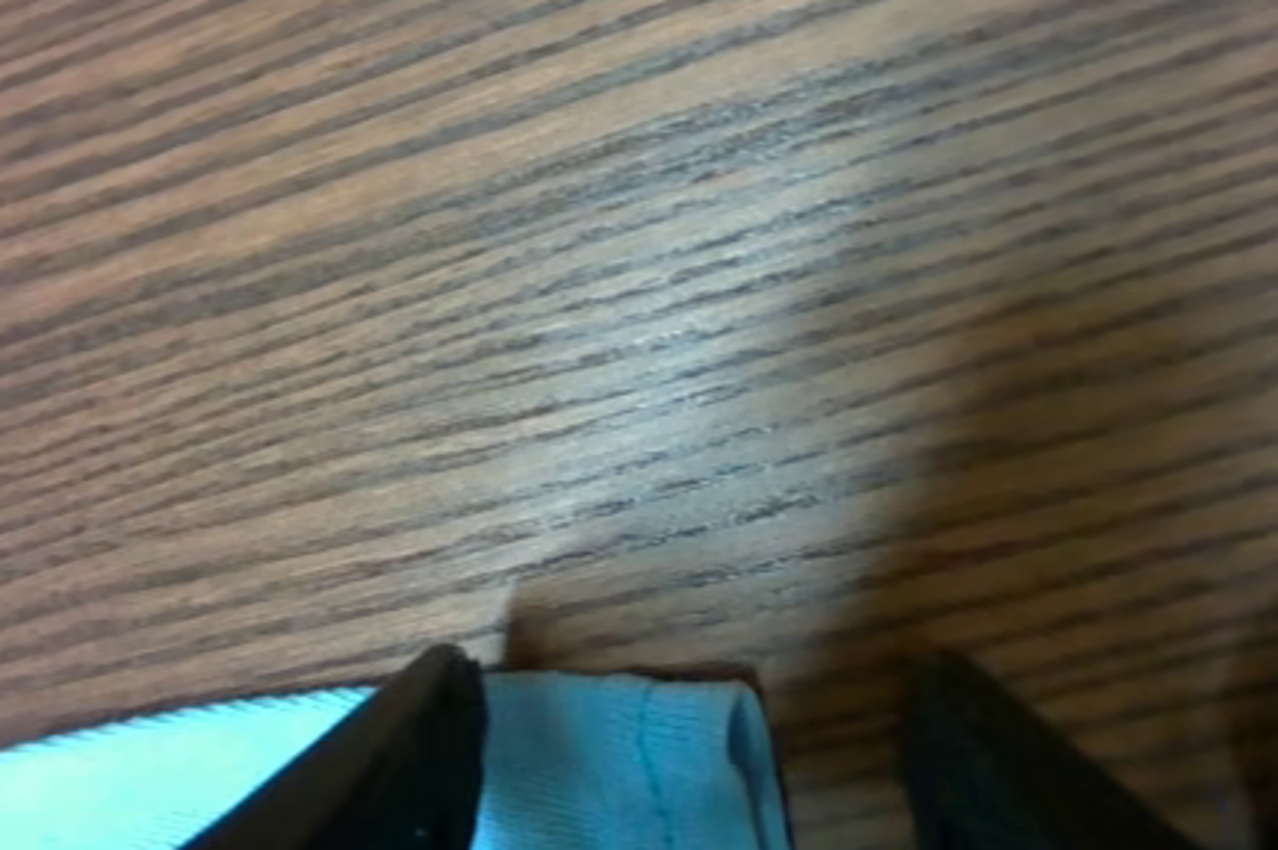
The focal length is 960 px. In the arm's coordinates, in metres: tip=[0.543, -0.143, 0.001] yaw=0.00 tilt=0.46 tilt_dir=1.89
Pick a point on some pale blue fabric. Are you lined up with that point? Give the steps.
Pale blue fabric: pixel (630, 777)
Where the gripper would land: (696, 681)
Gap right in the image ≈ -0.006 m
Gap up in the image ≈ -0.010 m
Image right, in the arm's axes = (cos(yaw), sin(yaw)) = (cos(0.00), sin(0.00)) = (1.000, 0.000)
Image up, in the arm's axes = (-sin(yaw), cos(yaw)) = (0.000, 1.000)
Move = gap right × image right + gap up × image up = -0.006 × (1.000, 0.000) + (-0.010) × (0.000, 1.000) = (-0.006, -0.010) m
New position = tip + move = (0.543, -0.143) + (-0.006, -0.010) = (0.537, -0.153) m
Length of the move = √((-0.006)² + (-0.010)²) = 0.012 m
Lined up (within 0.02 m)? 0.012 < 0.02, so yes
